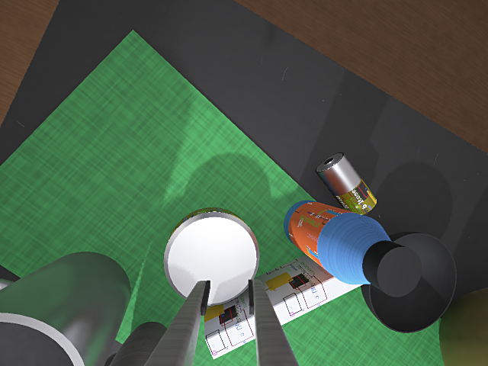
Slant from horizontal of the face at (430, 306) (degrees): 74 deg
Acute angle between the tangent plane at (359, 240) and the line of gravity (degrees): 27 deg
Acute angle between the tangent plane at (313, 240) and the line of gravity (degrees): 0 deg
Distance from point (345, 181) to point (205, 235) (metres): 0.14 m
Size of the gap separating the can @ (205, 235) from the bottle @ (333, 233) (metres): 0.04 m
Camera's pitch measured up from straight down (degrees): 11 deg
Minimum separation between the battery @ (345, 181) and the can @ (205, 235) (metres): 0.09 m
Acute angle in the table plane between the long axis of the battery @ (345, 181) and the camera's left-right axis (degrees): 51 deg
